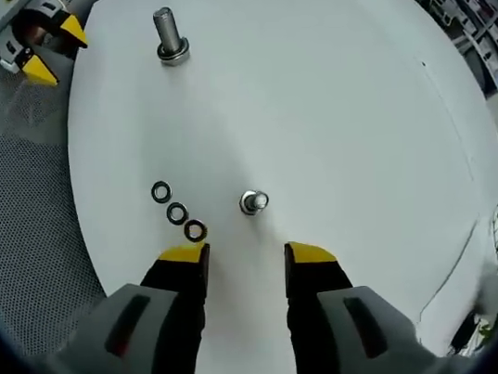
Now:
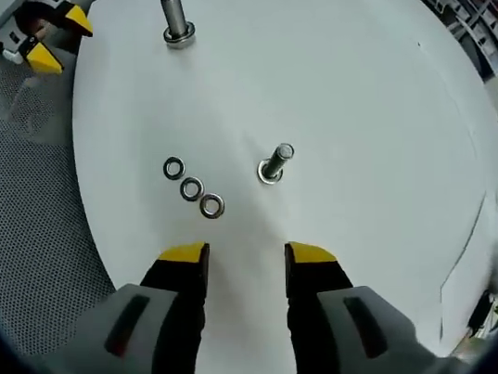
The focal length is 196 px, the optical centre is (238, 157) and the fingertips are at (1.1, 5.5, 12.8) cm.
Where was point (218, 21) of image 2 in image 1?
[215, 35]
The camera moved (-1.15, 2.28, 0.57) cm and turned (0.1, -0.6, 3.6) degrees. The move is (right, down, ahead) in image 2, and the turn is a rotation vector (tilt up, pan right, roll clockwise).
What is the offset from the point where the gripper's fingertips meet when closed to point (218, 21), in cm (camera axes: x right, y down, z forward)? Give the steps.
Match in image 1: (215, 35)
Lens distortion: too large to triangulate
Depth ≈ 20.3 cm
Right of the camera ≈ -2.6 cm
Down from the camera ≈ -17.2 cm
From the fingertips = (right, down, depth) - fingertips = (-2.6, -17.2, 20.3) - (1.1, 5.5, 12.8) = (-3.7, -22.7, 7.5) cm
Between the fingers? no
